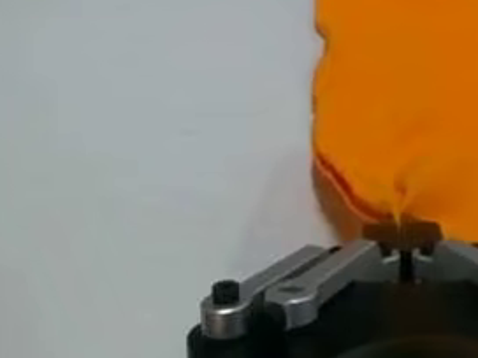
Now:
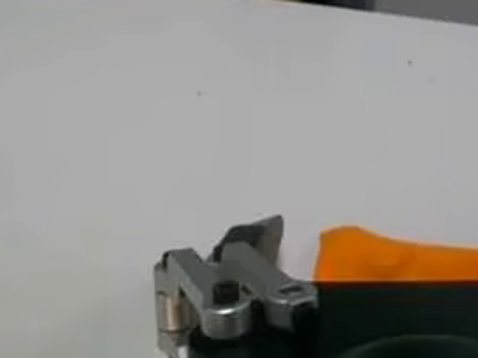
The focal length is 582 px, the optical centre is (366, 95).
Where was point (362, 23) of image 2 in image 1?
out of view
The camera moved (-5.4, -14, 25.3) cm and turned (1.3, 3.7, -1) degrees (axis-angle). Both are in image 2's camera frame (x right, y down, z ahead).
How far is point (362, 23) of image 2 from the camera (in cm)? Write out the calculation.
Match in image 1: out of view, so can't triangulate
Estimated depth: about 40.3 cm
